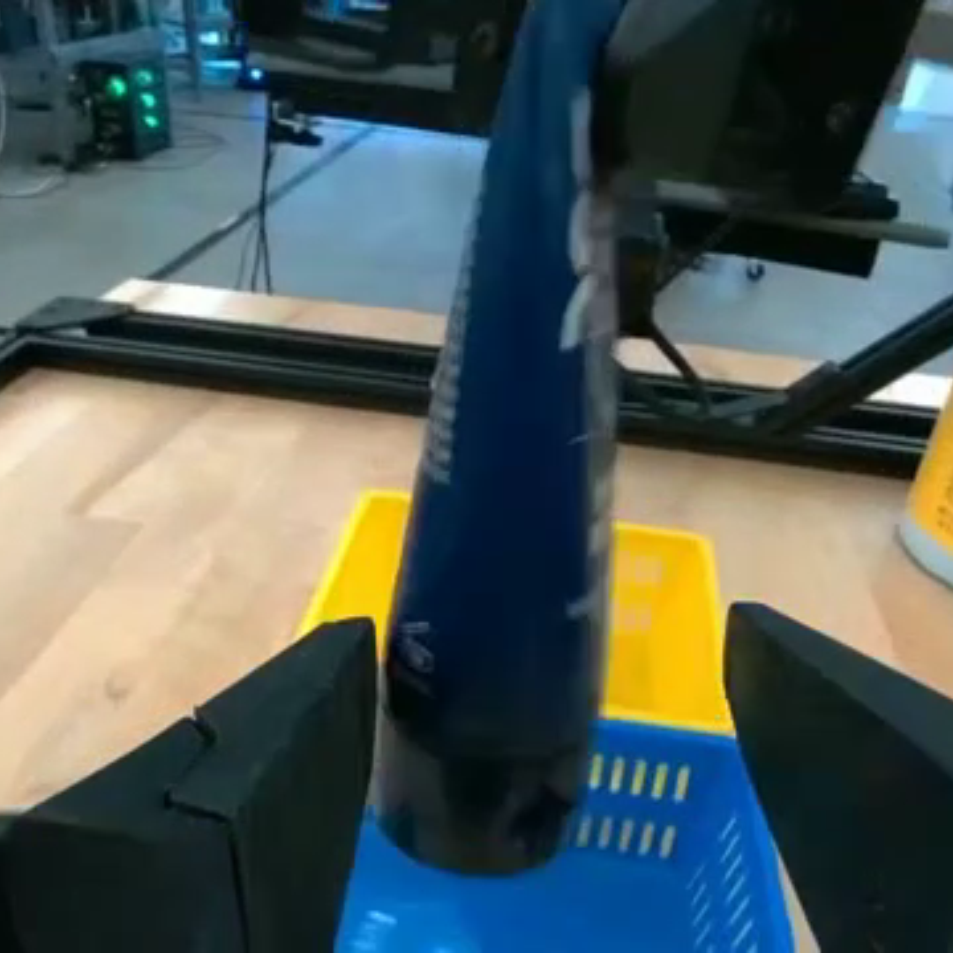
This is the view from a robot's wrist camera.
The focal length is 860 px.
Which way, and how far, should the hand shift sideways to be centered on the yellow tray at (668, 626)? I need it in cm. Tell me briefly. Answer: From here, 7.5 cm to the right.
Distance the end effector must still advance to draw level with the blue tray at (657, 885)? I need it in cm. Tell me briefly. Answer: Something like 12.8 cm.
Would you say the blue tray at (657, 885) is left or right of the gripper? Tell me briefly. Answer: Right, I think.
Find the gripper-frame vertical offset from the pointing axis to the blue tray at (657, 885). I need it in cm. Tell me briefly. Answer: 16.9 cm down in the tool frame.
